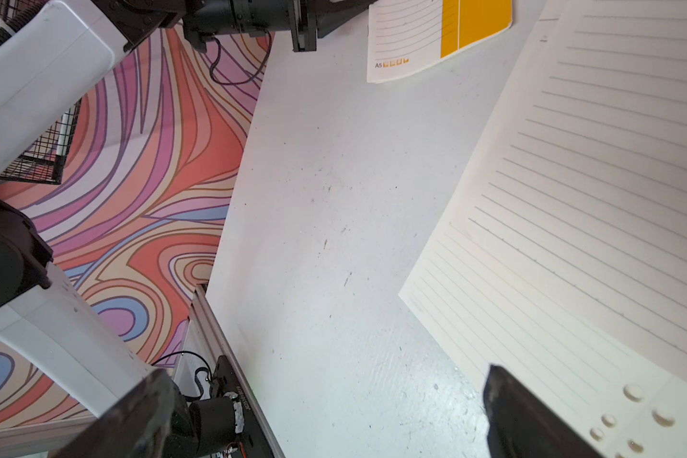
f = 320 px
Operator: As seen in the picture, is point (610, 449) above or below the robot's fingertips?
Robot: Below
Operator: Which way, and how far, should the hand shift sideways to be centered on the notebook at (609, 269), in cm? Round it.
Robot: 16 cm to the right
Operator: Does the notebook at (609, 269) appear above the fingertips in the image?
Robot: Yes
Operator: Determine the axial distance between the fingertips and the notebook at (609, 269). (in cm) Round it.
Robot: Around 8 cm
